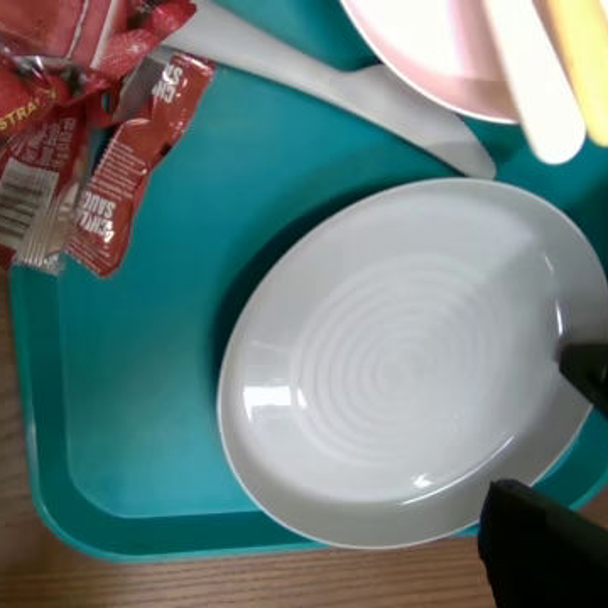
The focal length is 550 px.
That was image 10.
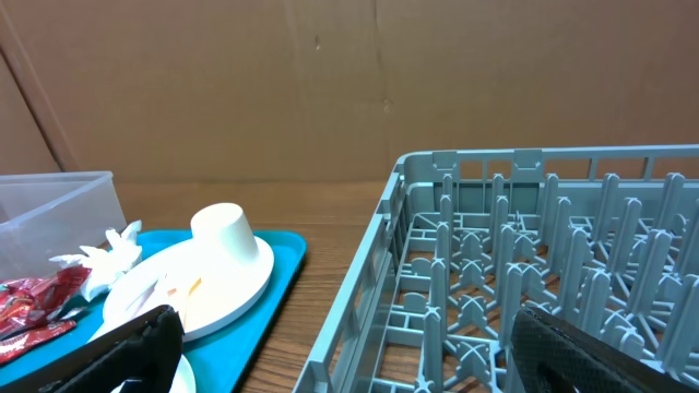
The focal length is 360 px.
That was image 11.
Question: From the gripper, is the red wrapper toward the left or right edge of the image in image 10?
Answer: Left.

